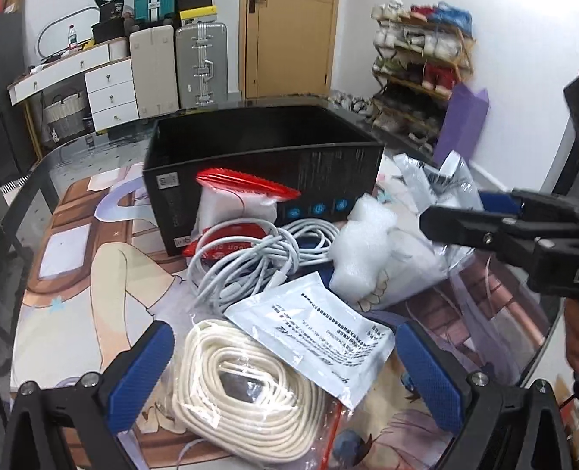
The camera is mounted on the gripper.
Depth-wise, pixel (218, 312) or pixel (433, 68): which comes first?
pixel (218, 312)

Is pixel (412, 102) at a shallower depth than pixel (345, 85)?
yes

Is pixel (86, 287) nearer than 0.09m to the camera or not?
no

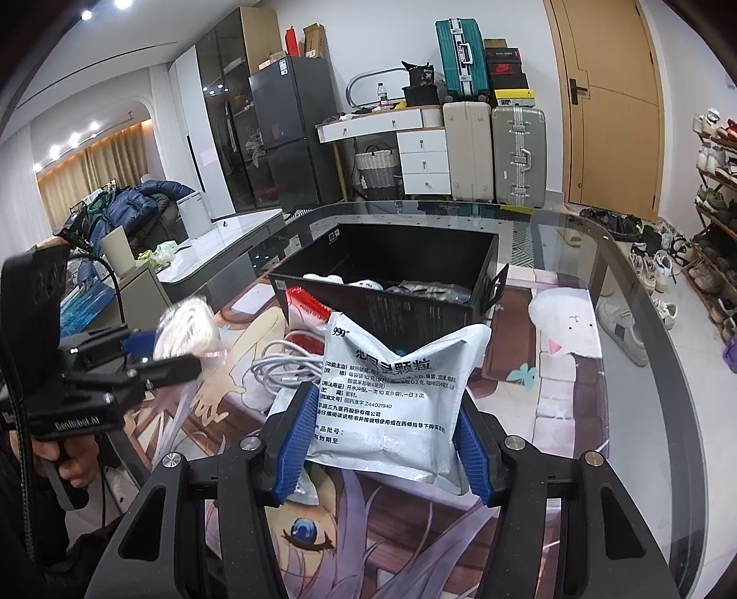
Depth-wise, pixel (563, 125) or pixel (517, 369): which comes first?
pixel (517, 369)

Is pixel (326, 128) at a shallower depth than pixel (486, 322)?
no

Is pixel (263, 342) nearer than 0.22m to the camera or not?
no

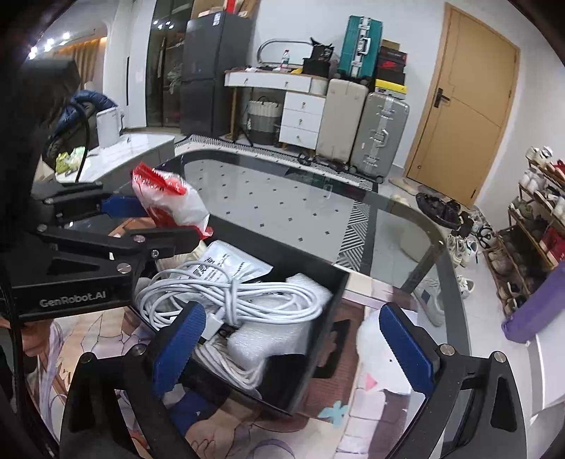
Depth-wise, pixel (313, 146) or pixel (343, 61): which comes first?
pixel (343, 61)

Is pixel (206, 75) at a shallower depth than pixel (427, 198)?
no

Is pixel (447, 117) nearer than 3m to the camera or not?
yes

